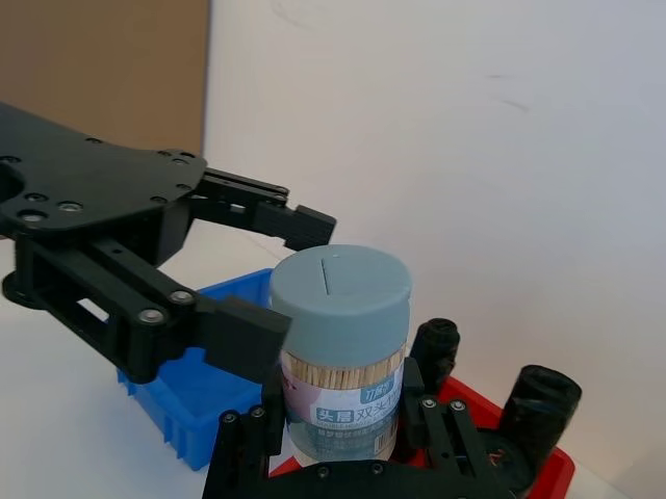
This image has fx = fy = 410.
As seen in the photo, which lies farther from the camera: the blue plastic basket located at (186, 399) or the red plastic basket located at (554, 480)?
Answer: blue plastic basket
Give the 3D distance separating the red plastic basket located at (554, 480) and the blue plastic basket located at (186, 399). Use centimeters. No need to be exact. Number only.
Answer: 37
